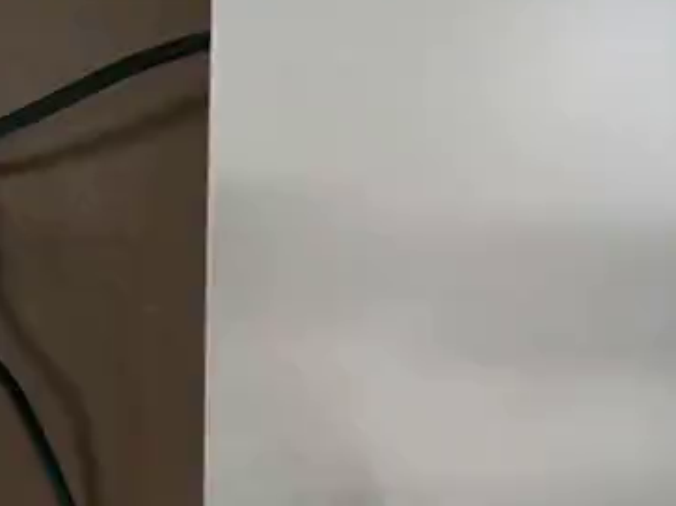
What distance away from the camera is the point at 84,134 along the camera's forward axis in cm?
35.7

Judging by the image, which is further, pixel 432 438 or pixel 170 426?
pixel 170 426

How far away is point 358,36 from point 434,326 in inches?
2.21

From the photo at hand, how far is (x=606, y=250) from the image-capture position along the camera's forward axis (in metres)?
0.136

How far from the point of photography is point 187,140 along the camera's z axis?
353 mm

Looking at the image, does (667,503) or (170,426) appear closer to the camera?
(667,503)

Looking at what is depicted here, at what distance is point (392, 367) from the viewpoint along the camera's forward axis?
142 millimetres

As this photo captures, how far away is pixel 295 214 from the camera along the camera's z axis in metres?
0.141

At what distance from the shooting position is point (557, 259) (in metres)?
0.137

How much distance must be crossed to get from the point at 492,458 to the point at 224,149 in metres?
0.081

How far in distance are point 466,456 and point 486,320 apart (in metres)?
0.029

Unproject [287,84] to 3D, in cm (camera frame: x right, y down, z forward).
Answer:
(-0.9, -3.1, 13.9)

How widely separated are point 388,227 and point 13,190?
0.278m

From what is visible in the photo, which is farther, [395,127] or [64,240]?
[64,240]

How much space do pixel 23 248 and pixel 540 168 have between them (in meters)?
0.299

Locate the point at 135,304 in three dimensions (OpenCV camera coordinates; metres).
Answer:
(-0.099, 0.026, 0.365)

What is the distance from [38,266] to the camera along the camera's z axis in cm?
36.7

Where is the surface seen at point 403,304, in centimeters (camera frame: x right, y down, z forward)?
(1.3, 1.0, 14.1)

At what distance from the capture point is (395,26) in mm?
136

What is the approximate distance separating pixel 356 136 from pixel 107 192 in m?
0.248

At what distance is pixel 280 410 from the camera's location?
0.477ft
